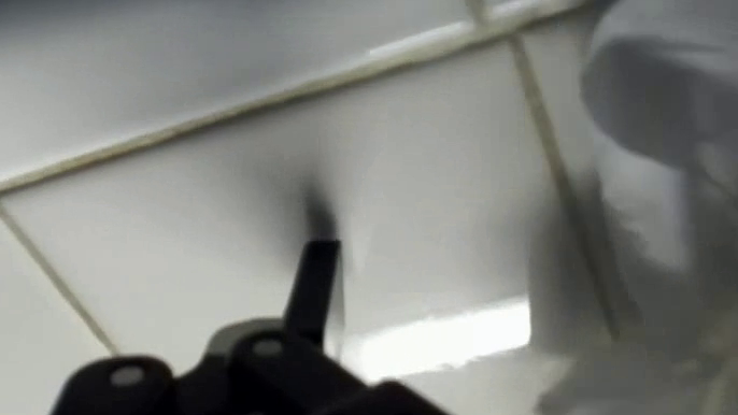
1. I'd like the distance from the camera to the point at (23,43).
roughly 14.0 cm
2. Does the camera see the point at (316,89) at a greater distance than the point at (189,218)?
no
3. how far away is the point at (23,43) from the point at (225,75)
roughly 3.6 cm
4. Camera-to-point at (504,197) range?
roughly 14.8 cm
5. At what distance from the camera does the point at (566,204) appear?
roughly 14.7 cm
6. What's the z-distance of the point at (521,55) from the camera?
roughly 12.9 cm
